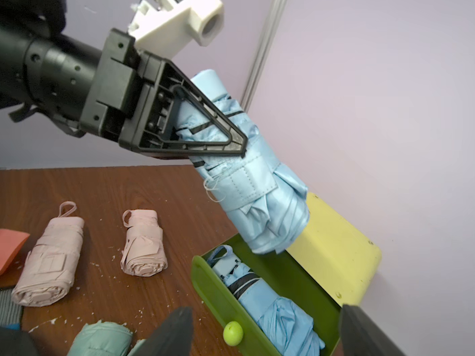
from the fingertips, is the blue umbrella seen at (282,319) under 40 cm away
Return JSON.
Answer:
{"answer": true}
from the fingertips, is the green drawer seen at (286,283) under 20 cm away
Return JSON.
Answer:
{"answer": false}
